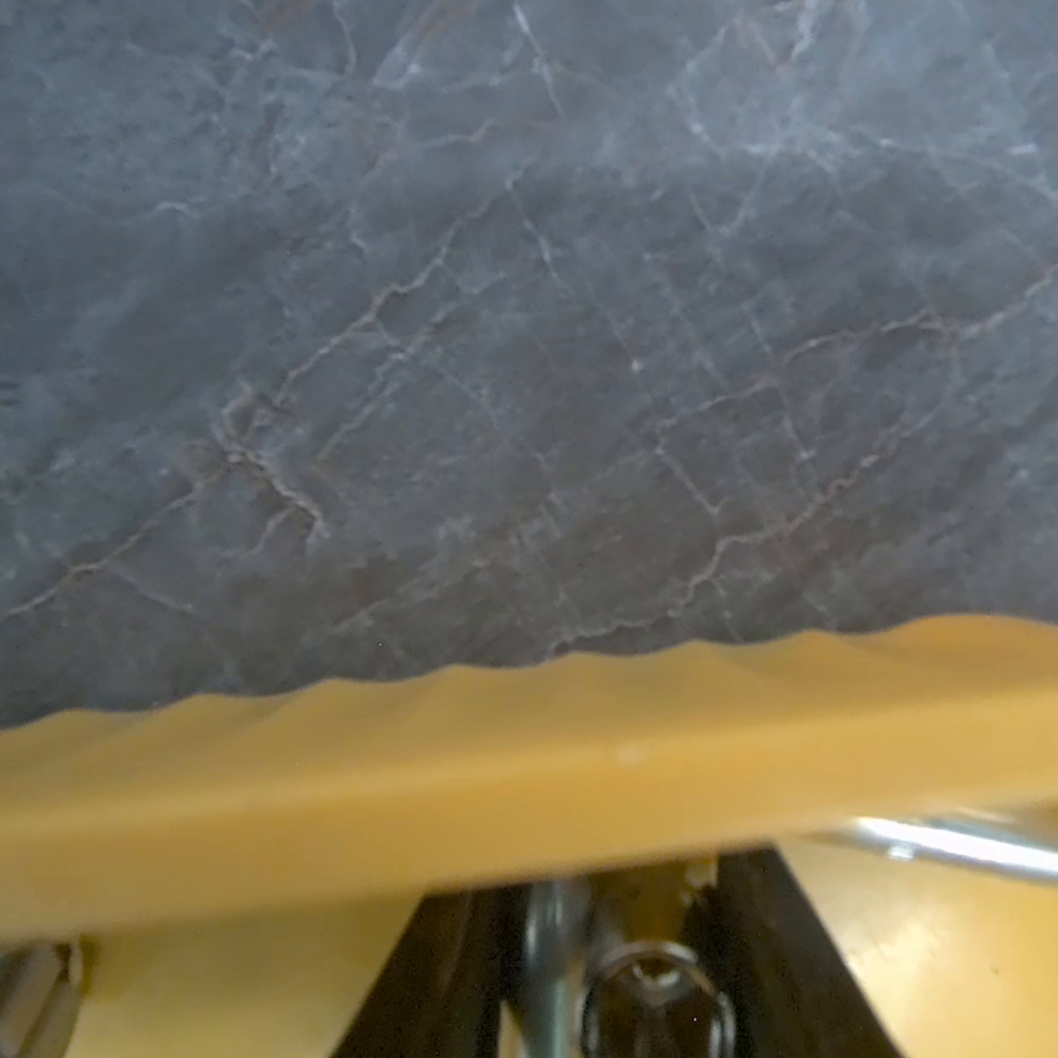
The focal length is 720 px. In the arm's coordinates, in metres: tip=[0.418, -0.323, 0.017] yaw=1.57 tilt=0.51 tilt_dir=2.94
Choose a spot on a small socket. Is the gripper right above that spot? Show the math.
Small socket: pixel (654, 1018)
Going straight down, the gripper lands at: (609, 859)
Error right in the image ~ 0.001 m
Error up in the image ~ -0.003 m
Image right, in the arm's axes = (cos(yaw), sin(yaw)) = (cos(1.57), sin(1.57)) = (0.001, 1.000)
Image up, in the arm's axes = (-sin(yaw), cos(yaw)) = (-1.000, 0.001)
Move = error right * image right + error up * image up = 0.001 * (0.001, 1.000) + (-0.003) * (-1.000, 0.001) = (0.003, 0.001) m
New position = tip + move = (0.418, -0.323) + (0.003, 0.001) = (0.421, -0.322) m
Length of the move = sqrt(0.003**2 + 0.001**2) = 0.003 m
Lined up (within 0.02 m)? 0.003 < 0.02, so yes
